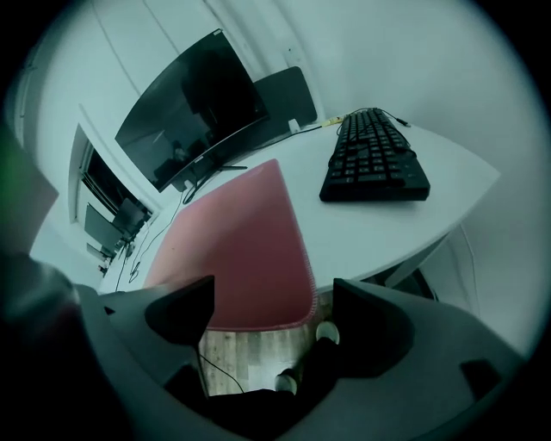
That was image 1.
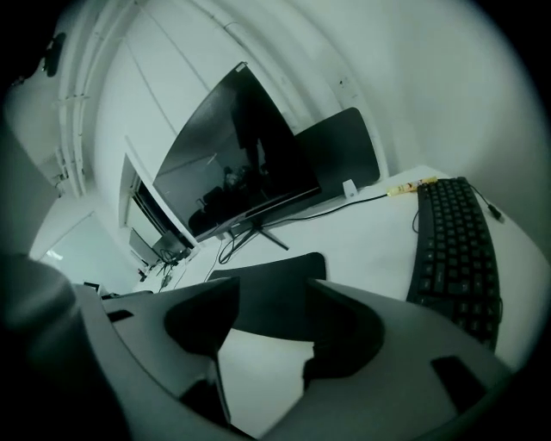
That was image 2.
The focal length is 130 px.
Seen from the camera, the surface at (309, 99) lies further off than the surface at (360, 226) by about 0.07 m.
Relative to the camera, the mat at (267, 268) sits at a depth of 0.35 m.
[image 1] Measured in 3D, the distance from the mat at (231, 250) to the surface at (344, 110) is 0.77 m.
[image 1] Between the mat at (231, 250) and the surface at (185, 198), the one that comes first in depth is the mat at (231, 250).
